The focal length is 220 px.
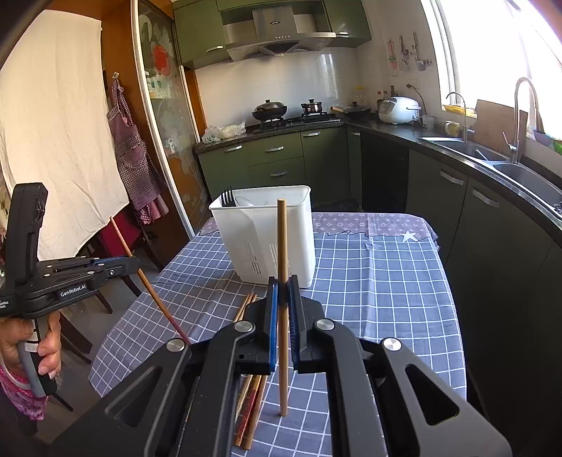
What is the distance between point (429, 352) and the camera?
202 mm

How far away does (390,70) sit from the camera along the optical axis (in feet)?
4.383

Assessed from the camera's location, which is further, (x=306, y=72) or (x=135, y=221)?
(x=306, y=72)

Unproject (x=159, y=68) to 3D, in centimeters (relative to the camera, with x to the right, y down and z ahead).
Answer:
(-85.5, -116.6, 102.9)

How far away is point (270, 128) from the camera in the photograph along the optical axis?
170.4cm

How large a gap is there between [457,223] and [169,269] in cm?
97.8

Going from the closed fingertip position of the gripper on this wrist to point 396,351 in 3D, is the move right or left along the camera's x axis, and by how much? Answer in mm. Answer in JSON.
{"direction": "right", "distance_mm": 41}

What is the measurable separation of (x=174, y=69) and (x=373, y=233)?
74.96 inches

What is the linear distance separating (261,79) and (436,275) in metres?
2.238

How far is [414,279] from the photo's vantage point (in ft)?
1.022

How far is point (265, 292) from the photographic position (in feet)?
1.186

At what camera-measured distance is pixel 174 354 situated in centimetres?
6.1

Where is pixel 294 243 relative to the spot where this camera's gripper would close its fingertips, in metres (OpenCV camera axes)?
(0.020, -0.020, 0.168)

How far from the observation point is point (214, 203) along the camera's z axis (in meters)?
0.320

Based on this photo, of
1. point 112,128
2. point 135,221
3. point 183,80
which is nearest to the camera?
point 112,128

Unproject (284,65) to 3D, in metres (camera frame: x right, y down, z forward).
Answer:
(0.053, -1.685, 1.725)

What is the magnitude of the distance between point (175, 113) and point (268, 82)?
1.041m

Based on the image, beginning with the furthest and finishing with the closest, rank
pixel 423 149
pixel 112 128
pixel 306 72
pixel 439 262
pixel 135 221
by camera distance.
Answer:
pixel 306 72 > pixel 135 221 > pixel 112 128 > pixel 423 149 > pixel 439 262

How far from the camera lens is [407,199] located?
39.39 inches

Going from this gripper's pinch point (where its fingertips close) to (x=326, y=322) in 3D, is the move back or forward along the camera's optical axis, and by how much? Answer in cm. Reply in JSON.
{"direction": "back", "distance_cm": 4.9}

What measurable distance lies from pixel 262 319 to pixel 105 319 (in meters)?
1.887

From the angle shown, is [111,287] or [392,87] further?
[111,287]

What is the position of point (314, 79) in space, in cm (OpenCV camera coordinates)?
(35.9, -157.8, 181.5)

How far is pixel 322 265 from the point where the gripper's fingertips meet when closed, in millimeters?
275

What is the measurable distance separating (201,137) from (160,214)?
3.032 feet

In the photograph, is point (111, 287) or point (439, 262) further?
point (111, 287)

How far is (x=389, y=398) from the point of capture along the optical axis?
48mm
